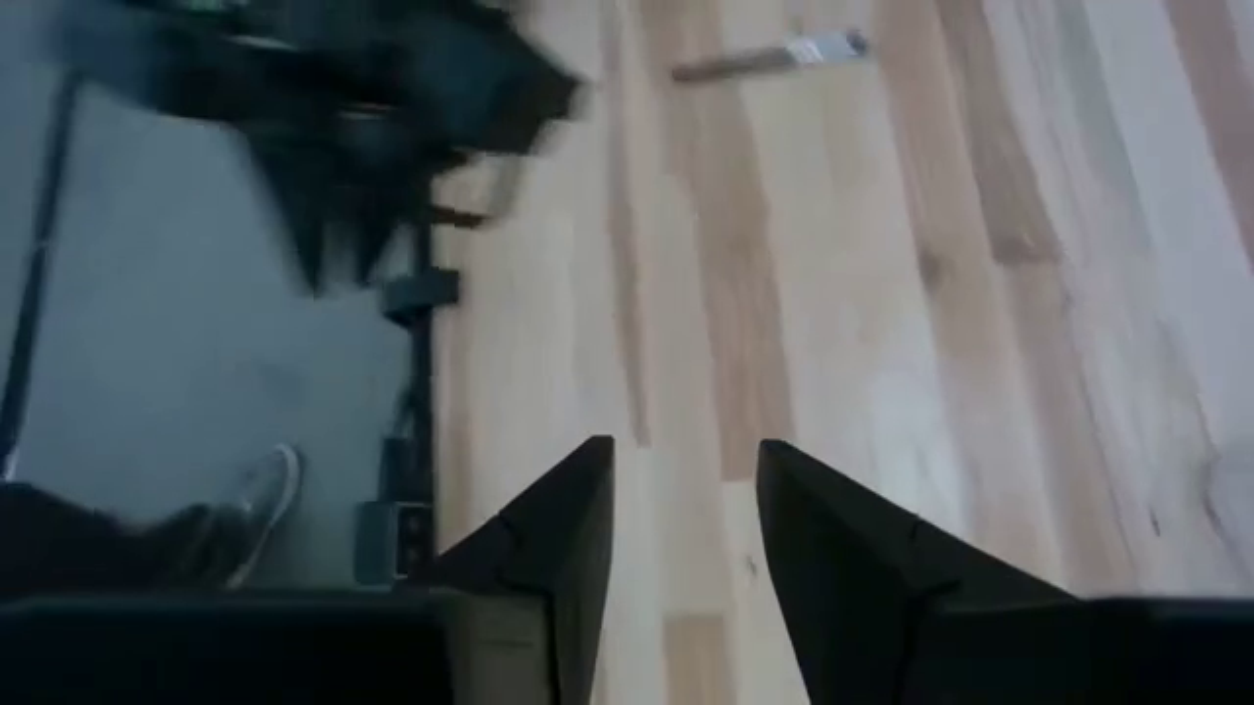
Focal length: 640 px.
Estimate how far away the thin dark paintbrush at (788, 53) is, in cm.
43.6
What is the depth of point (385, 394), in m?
0.444
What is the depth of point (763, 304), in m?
0.403
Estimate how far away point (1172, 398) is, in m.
0.351
